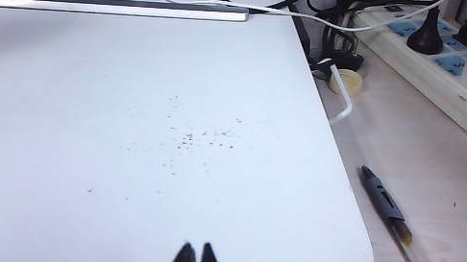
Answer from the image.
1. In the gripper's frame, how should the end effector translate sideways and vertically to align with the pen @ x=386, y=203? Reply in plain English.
In the gripper's own frame, pointing the fingers straight at the pen @ x=386, y=203 calls for a shift of 10.7 cm to the right and 15.3 cm down.
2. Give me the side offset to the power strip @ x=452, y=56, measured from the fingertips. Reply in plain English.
The TCP must translate sideways to align with the power strip @ x=452, y=56, by 22.0 cm to the right.
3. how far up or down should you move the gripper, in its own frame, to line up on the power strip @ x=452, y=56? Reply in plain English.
The TCP, moving up or down in the gripper's frame to center on the power strip @ x=452, y=56, needs to go 13.5 cm down.
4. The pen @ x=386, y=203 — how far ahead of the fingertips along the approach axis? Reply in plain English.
The fingertips would draw level with the pen @ x=386, y=203 after a forward move of 15.5 cm.
